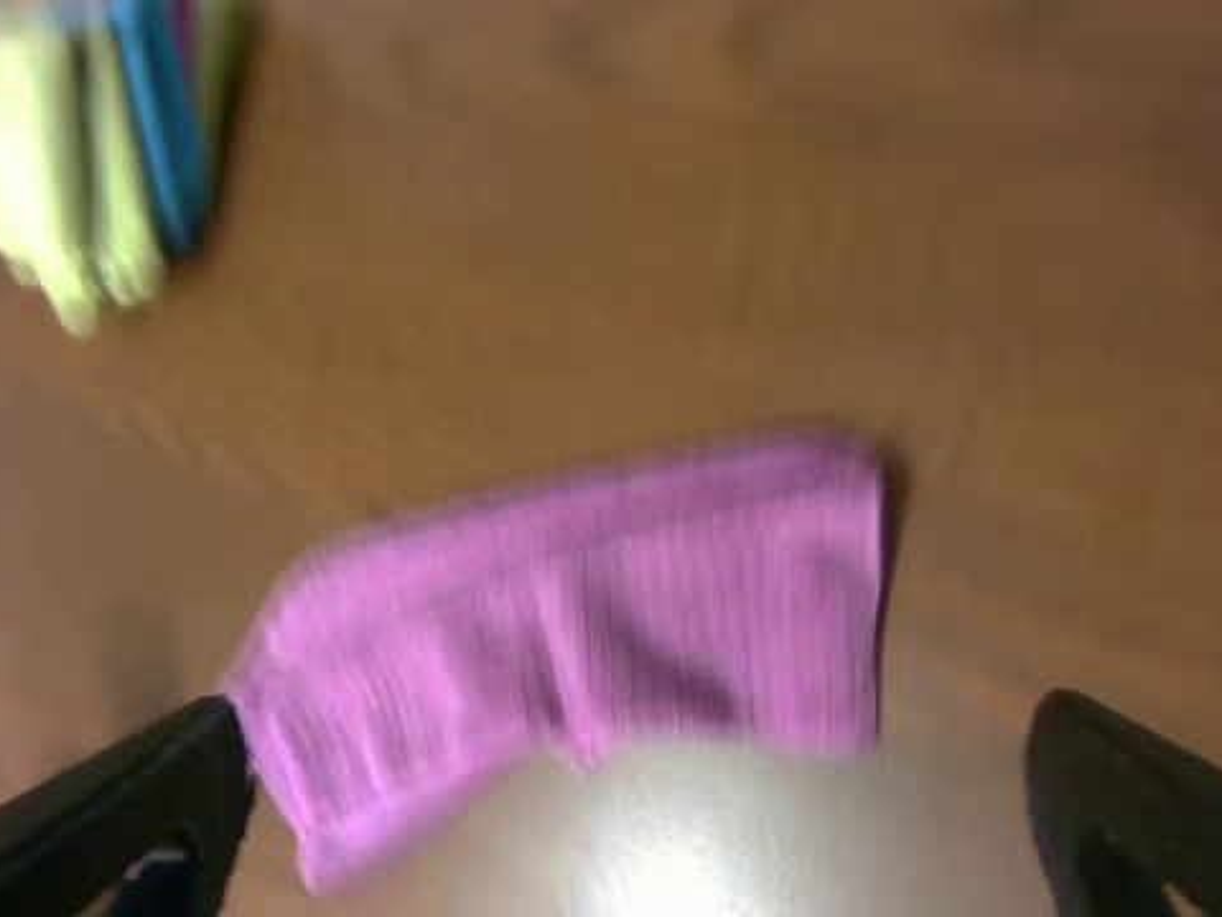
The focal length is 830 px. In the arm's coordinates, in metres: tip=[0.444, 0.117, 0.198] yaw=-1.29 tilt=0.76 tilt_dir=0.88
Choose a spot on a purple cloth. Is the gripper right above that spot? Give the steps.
Purple cloth: at (612, 610)
Spot straight below the gripper: (924, 658)
Offset right in the picture: about -0.114 m
Offset up in the picture: about 0.015 m
Picture right, in the arm's axes = (cos(yaw), sin(yaw)) = (cos(-1.29), sin(-1.29)) = (0.277, -0.961)
Picture up, in the arm's axes = (-sin(yaw), cos(yaw)) = (0.961, 0.277)
Move = offset right * picture right + offset up * picture up = -0.114 * (0.277, -0.961) + 0.015 * (0.961, 0.277) = (-0.017, 0.114) m
New position = tip + move = (0.444, 0.117) + (-0.017, 0.114) = (0.427, 0.231) m
Distance to move = sqrt((-0.017)^2 + 0.114^2) = 0.115 m
Lined up (within 0.02 m)? 0.115 >= 0.02, so no
